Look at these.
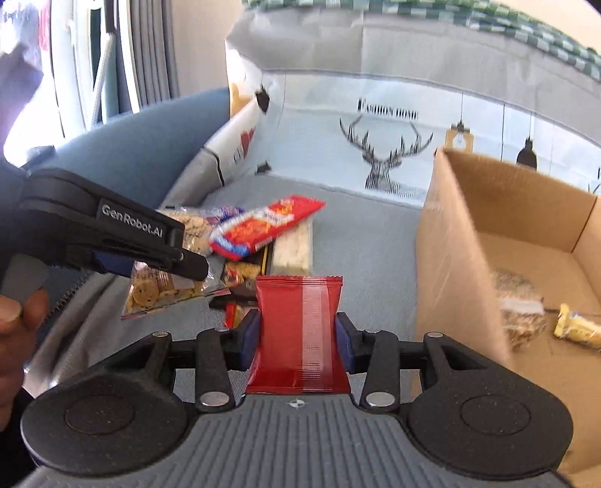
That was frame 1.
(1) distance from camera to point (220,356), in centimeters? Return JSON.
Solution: {"result_cm": 7.7}
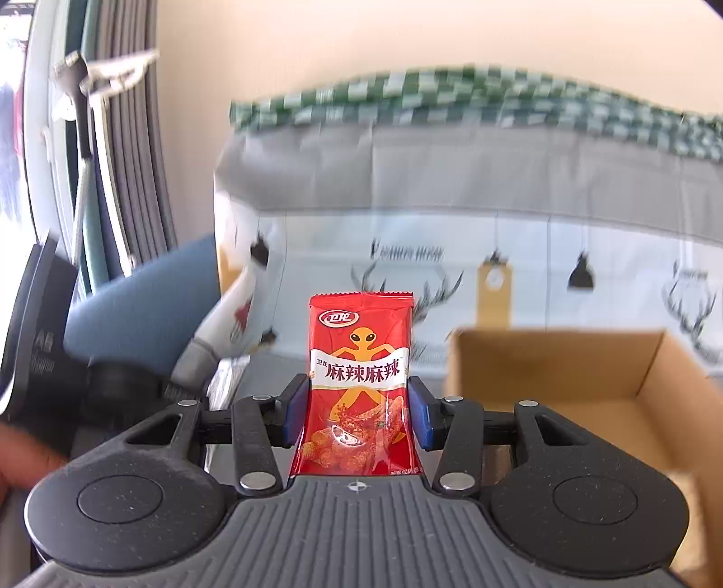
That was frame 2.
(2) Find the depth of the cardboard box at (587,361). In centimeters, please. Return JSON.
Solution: {"result_cm": 31.3}
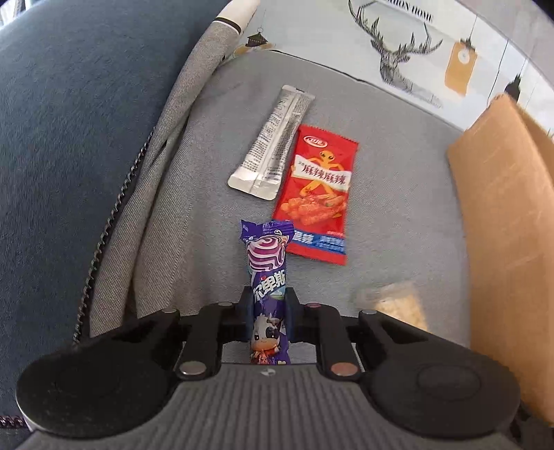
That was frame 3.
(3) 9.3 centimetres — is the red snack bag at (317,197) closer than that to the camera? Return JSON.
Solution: {"result": false}
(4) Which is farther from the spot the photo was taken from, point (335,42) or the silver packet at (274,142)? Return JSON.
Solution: {"result": "point (335,42)"}
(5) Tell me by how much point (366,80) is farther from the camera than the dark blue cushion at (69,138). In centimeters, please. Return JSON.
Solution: {"result_cm": 21.5}
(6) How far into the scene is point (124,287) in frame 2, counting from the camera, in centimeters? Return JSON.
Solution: {"result_cm": 39.2}
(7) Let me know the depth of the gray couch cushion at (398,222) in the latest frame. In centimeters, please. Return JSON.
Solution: {"result_cm": 22.5}
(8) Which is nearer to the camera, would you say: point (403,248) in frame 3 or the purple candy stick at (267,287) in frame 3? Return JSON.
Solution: {"result": "purple candy stick at (267,287) in frame 3"}
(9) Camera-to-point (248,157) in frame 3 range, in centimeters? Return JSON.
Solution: {"result_cm": 21.7}
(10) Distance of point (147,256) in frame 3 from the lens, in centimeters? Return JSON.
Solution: {"result_cm": 15.3}
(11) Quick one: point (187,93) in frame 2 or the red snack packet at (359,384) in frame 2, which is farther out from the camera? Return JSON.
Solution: {"result": "point (187,93) in frame 2"}
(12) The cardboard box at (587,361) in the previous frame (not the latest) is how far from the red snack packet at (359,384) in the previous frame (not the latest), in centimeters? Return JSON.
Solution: {"result_cm": 31.1}
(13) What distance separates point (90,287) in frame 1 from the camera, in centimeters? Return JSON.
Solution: {"result_cm": 23.0}
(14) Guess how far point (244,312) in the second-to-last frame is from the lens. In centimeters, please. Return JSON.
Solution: {"result_cm": 49.4}
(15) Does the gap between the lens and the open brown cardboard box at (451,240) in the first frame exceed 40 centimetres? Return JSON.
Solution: {"result": false}
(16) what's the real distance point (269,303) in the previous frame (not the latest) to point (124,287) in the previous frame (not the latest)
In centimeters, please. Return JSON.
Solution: {"result_cm": 27.6}
